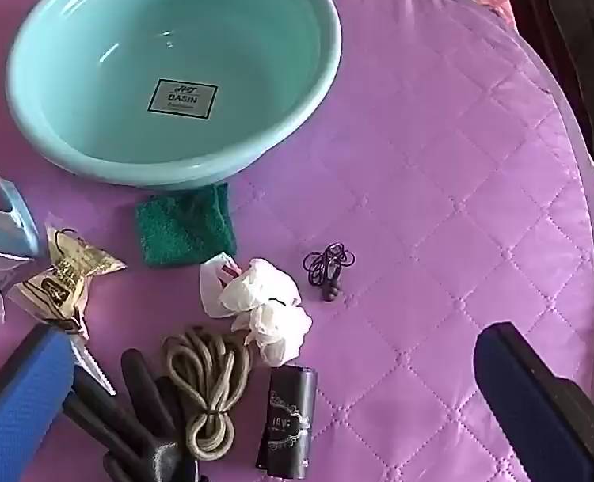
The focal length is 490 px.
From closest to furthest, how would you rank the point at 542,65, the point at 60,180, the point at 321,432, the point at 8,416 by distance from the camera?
the point at 8,416, the point at 321,432, the point at 60,180, the point at 542,65

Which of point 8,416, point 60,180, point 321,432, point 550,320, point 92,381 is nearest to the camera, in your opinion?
point 8,416

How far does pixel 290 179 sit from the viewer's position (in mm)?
405

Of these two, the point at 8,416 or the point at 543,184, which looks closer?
the point at 8,416

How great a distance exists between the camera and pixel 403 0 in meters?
0.497

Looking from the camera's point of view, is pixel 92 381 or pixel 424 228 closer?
pixel 92 381

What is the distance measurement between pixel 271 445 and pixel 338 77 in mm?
330

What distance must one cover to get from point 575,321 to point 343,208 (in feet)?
0.727

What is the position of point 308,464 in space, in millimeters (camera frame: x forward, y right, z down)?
(319, 9, 159)

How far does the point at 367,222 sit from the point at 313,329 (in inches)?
3.84

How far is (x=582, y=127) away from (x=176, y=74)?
88.1 cm

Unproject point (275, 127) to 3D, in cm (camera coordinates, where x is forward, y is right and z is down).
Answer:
(31.1, -1.4, -7.3)

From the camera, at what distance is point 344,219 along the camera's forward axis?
391mm

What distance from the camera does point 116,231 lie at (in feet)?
1.253

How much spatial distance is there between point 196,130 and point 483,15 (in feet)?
1.159

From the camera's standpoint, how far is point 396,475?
0.316m

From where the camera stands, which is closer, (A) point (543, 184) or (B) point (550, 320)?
(B) point (550, 320)

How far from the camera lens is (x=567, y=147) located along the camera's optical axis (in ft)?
1.383

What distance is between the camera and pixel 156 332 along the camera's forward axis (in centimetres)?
35.4

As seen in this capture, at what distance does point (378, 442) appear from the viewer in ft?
1.064

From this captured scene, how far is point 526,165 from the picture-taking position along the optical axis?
412 millimetres

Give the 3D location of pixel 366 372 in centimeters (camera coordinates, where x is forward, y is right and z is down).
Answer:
(34.3, 5.0, 9.6)

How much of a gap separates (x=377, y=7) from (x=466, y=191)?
23.9 centimetres
